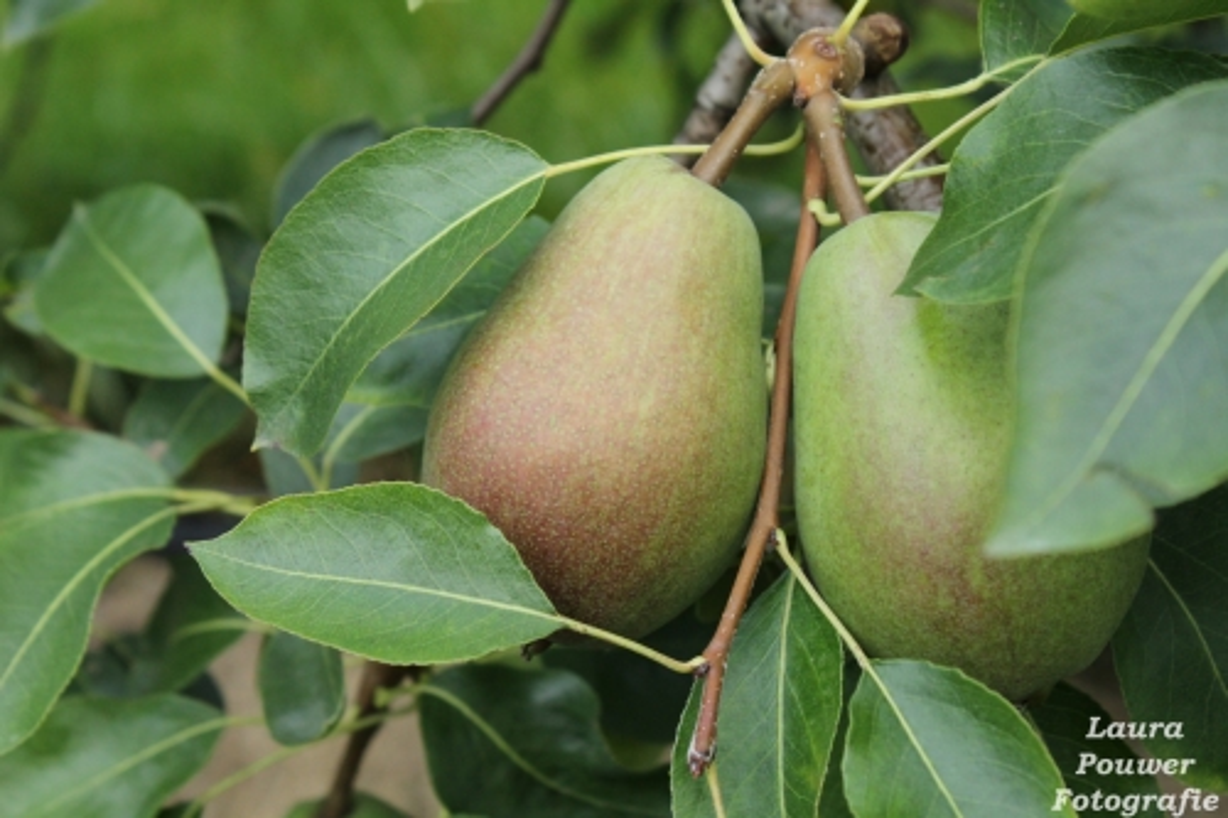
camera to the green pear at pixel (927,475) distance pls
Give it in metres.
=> I'd say 0.347 m.
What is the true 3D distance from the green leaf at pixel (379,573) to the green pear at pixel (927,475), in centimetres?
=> Around 10.1 cm, point to point.
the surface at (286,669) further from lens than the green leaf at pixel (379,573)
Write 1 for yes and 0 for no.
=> 1
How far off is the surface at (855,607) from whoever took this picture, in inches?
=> It's 14.3 in away.
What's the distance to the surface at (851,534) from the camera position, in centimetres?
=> Depth: 35.8 cm.
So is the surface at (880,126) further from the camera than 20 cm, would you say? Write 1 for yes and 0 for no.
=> 1
